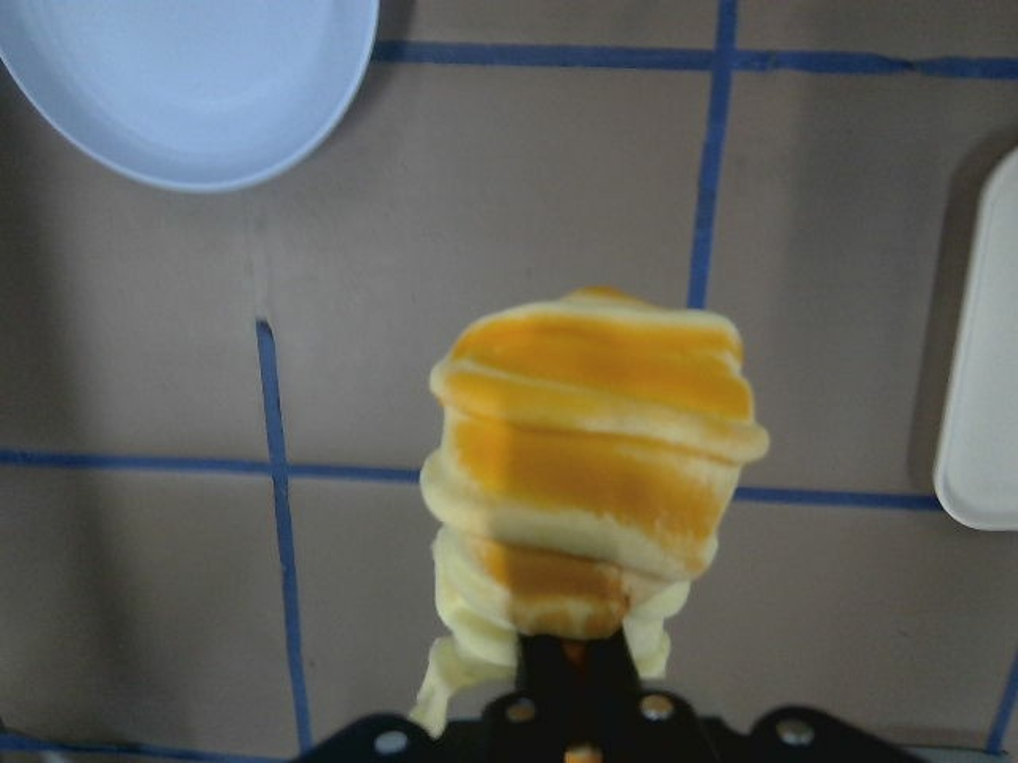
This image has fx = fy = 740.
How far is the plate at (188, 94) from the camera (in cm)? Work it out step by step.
Physical size ≈ 16.7 cm
Edge pixels: (27, 96), (352, 96)
Size in the image = 352 - 27 = 325 px
Depth = focal length * physical size / size in the image = 740 * 16.7 / 325 = 38.0 cm
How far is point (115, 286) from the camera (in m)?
0.427
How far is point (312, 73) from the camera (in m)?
0.374
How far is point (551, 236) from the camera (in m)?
0.401
